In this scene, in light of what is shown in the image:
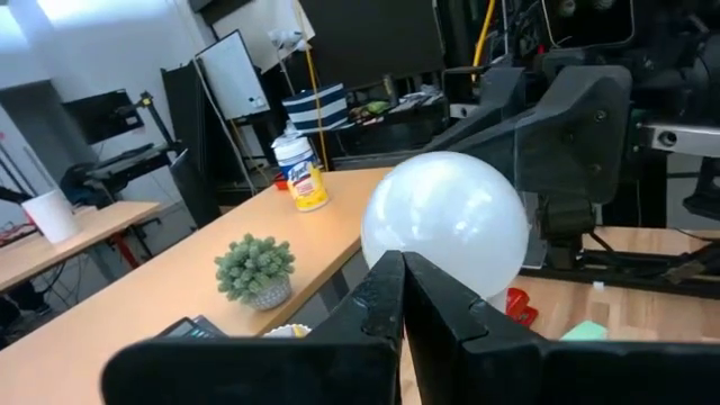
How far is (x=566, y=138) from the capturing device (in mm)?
153

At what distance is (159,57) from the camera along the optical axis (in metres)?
3.969

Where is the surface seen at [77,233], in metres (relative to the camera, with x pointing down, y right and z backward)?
(0.160, -1.665, -2.093)

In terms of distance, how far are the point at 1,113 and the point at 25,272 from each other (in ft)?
8.012

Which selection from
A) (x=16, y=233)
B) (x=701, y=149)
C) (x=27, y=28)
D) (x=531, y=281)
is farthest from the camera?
(x=27, y=28)

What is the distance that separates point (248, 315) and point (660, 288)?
716mm

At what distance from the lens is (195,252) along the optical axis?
1129 millimetres

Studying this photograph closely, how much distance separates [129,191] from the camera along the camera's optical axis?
3327 millimetres

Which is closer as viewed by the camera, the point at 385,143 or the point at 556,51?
the point at 556,51

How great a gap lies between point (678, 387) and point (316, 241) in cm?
91.4

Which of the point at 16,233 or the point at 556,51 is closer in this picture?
the point at 556,51

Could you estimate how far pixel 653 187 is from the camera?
3.690 feet

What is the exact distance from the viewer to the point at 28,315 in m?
2.470

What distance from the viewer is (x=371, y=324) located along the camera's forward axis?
0.063 metres

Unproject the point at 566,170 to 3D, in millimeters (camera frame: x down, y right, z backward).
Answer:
(-15, 88, -157)

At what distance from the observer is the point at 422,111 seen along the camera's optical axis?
2.116 metres

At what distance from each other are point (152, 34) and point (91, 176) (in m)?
1.942

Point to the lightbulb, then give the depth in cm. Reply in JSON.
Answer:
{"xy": [447, 225], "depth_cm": 11.0}
